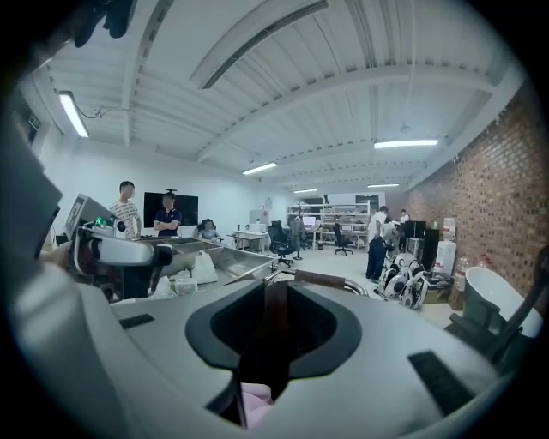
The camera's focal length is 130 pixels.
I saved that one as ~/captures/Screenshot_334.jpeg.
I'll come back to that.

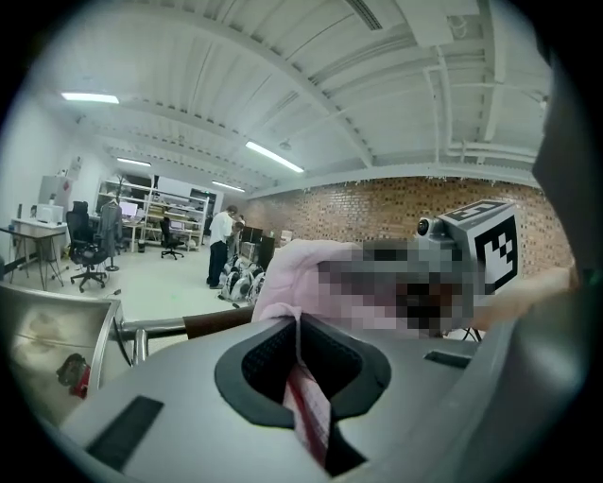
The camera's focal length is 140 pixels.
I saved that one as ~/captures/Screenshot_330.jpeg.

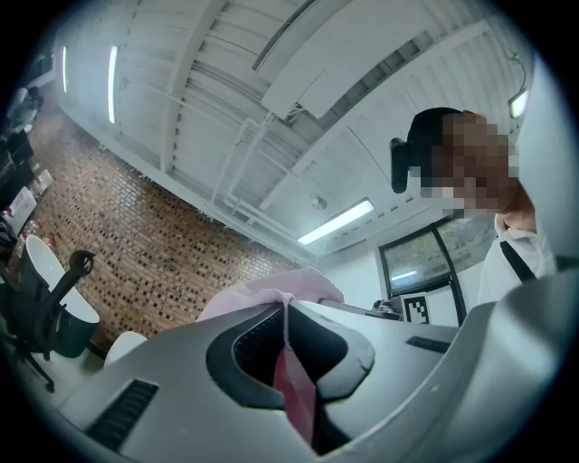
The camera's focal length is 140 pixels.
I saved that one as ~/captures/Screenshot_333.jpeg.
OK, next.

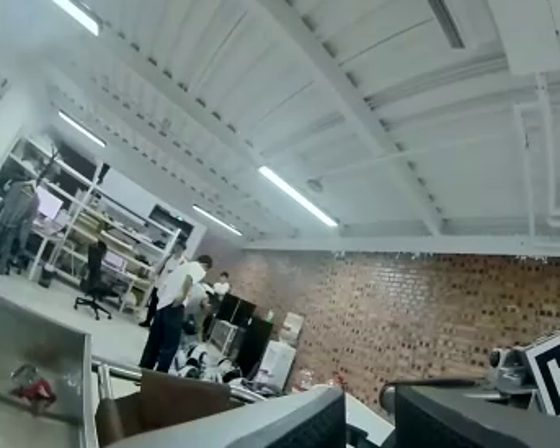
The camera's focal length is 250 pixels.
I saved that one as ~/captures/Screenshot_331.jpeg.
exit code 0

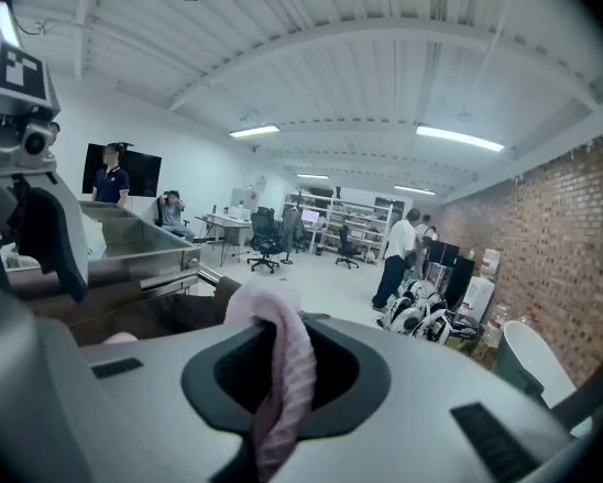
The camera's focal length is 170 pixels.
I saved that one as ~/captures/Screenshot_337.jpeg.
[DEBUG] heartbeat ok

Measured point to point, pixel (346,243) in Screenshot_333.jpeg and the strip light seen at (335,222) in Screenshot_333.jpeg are 0.95 metres apart.
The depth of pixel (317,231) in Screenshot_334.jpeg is 4.95 metres.
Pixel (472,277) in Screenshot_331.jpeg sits 1.88 metres from the camera.
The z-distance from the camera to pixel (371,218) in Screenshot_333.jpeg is 2.08 metres.
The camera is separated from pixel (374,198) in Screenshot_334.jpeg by 4.31 metres.
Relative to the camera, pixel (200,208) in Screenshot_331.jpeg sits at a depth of 5.31 metres.
